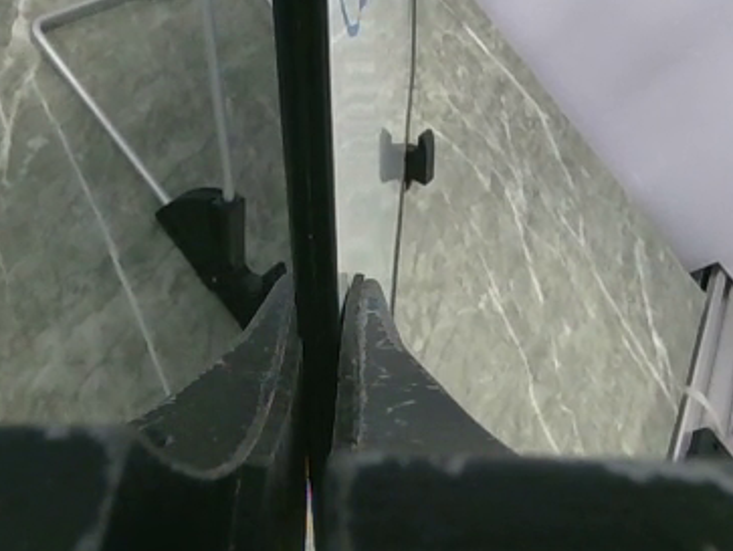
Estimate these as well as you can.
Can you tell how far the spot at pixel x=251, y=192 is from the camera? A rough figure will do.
Somewhere near 0.39 meters.
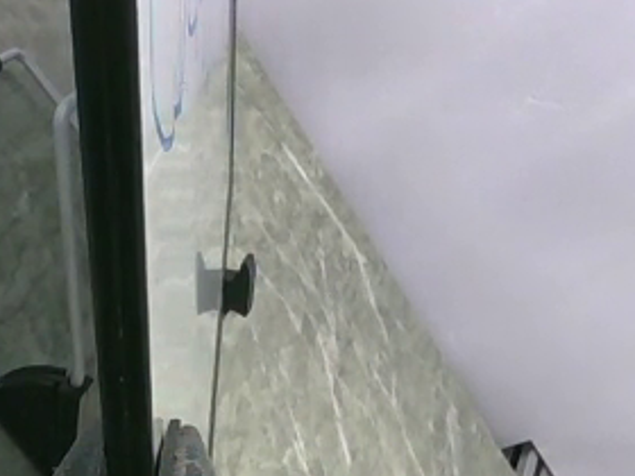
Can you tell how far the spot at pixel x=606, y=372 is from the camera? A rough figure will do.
Somewhere near 0.69 meters.
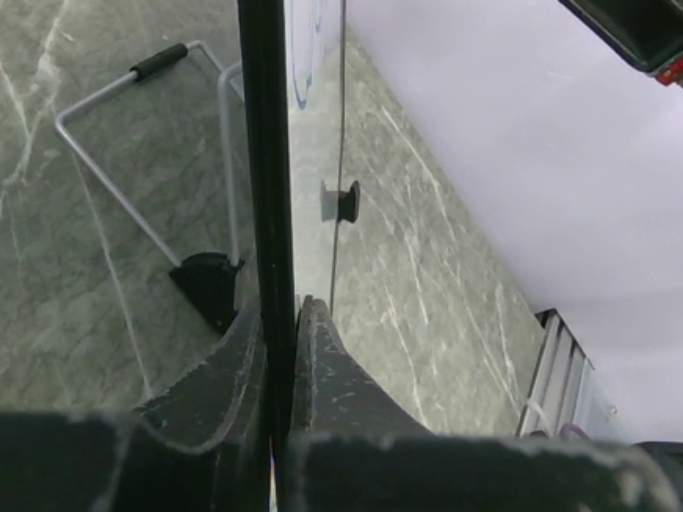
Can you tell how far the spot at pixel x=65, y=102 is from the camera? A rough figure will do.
Somewhere near 0.33 meters.
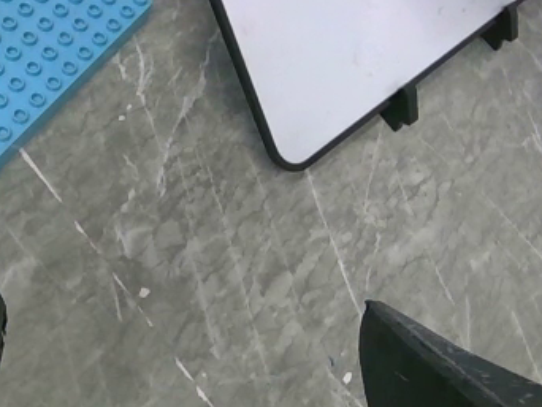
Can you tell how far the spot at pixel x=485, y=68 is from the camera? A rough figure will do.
Somewhere near 0.57 meters.
